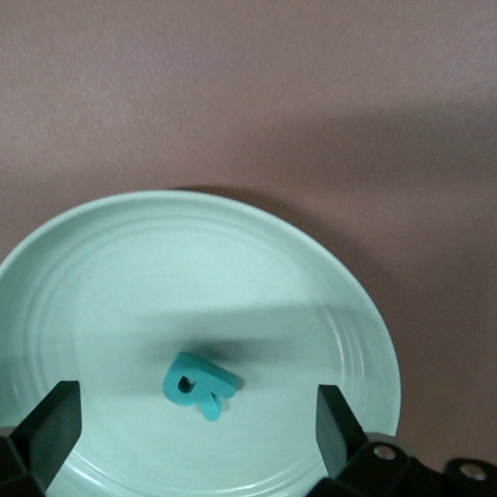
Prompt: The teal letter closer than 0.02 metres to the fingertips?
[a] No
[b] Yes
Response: a

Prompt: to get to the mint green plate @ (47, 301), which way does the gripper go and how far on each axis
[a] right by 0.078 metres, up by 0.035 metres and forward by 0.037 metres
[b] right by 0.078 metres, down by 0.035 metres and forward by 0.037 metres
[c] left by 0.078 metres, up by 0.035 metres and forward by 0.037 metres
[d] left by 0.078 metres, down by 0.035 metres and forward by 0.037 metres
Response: c

